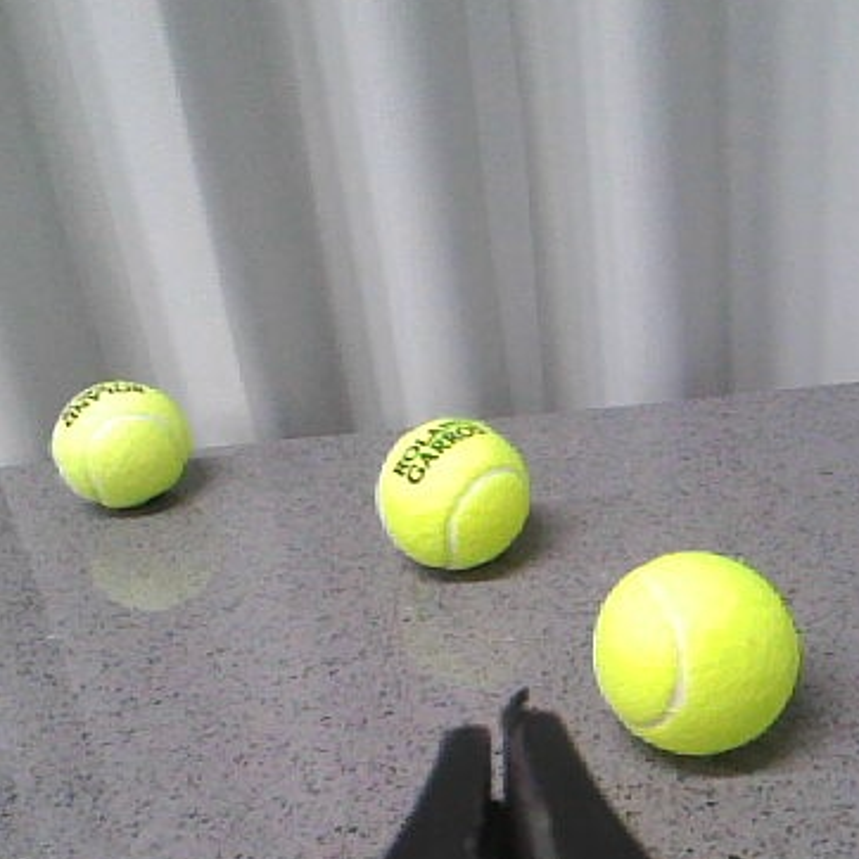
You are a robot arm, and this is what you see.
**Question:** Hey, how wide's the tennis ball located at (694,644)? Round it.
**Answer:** 7 cm

